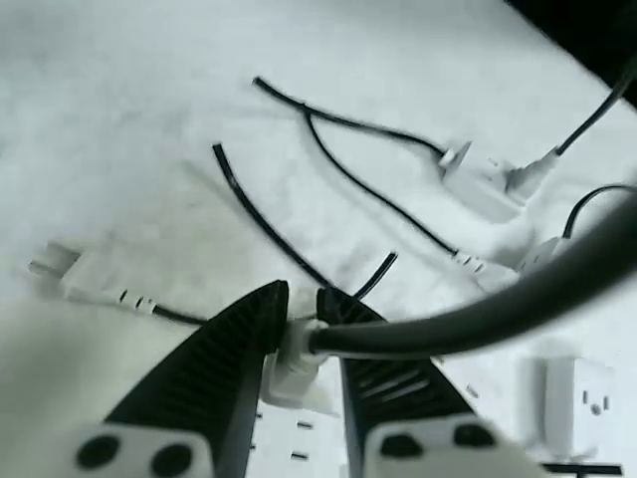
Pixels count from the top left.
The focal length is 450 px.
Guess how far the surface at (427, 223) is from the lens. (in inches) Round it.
11 inches

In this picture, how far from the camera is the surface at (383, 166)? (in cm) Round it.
28 centimetres

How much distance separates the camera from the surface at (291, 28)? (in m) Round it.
0.30 metres

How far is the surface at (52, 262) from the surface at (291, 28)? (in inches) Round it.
8 inches

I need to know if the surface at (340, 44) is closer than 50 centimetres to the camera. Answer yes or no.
Yes

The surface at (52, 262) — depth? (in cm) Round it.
21 centimetres

